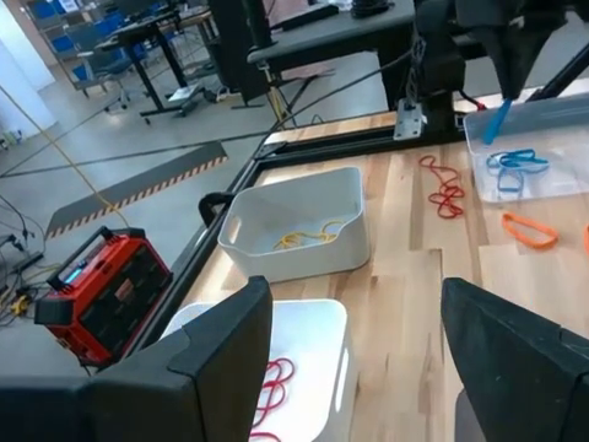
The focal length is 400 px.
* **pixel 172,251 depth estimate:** 2.38 m
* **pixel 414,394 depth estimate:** 0.36 m
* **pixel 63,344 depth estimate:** 1.69 m
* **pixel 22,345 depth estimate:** 2.10 m
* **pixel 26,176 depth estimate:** 4.51 m
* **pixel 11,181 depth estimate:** 4.52 m
